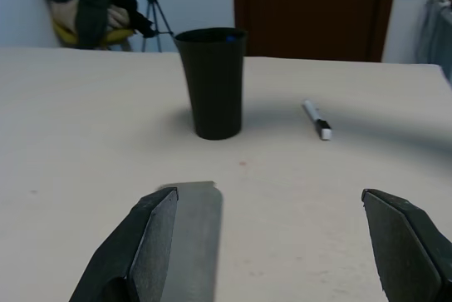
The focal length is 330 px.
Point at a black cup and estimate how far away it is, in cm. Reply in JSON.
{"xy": [212, 51], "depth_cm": 32.3}
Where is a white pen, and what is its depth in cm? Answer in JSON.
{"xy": [323, 128], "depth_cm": 37.6}
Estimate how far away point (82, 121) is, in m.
0.46
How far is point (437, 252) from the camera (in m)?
0.08
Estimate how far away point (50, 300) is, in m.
0.21
